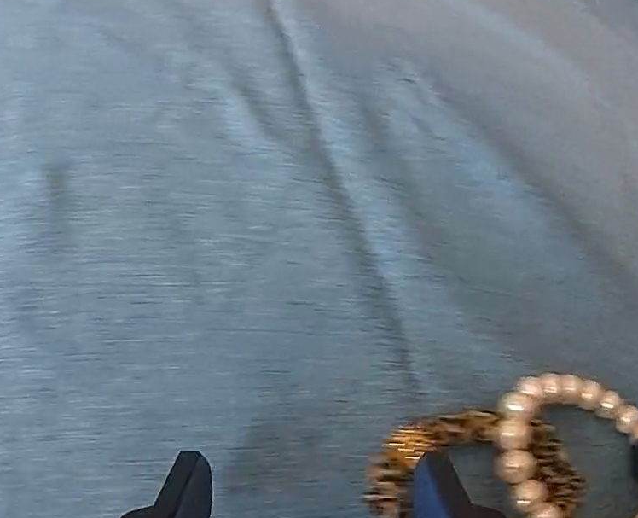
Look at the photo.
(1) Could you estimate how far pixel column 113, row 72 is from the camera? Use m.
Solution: Approximately 0.214 m
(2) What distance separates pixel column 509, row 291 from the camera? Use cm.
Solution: Approximately 17.3 cm
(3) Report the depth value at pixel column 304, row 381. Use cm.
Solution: Approximately 14.3 cm
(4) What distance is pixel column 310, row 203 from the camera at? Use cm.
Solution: Approximately 18.3 cm
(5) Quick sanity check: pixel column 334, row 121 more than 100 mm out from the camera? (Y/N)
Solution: Y
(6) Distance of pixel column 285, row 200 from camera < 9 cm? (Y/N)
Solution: N
